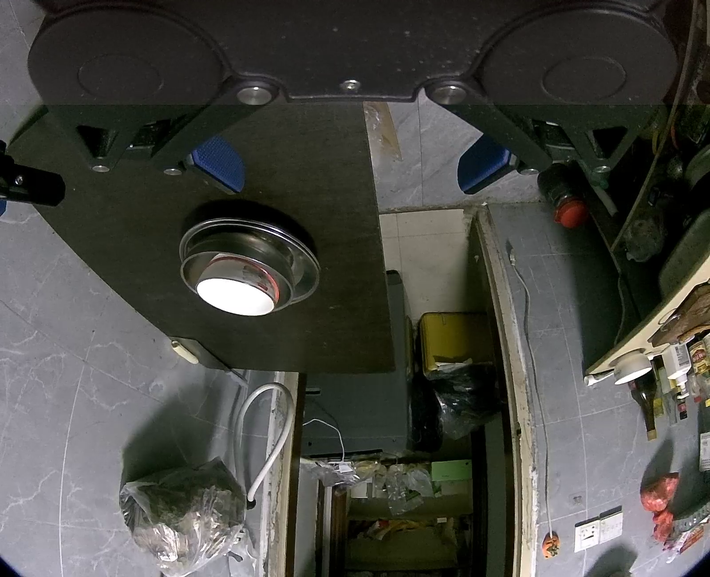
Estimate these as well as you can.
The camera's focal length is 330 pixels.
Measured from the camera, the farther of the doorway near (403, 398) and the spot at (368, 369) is the doorway near (403, 398).
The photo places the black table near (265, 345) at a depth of 63 cm.
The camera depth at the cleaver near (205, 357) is 72 cm.
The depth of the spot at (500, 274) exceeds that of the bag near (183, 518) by 67 cm.
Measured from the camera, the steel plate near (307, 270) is 37 cm away.
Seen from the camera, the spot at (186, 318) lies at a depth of 56 cm.
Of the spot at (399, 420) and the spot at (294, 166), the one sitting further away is the spot at (399, 420).
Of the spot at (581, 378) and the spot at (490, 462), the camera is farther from the spot at (490, 462).
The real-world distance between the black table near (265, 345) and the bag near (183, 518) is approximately 39 cm.
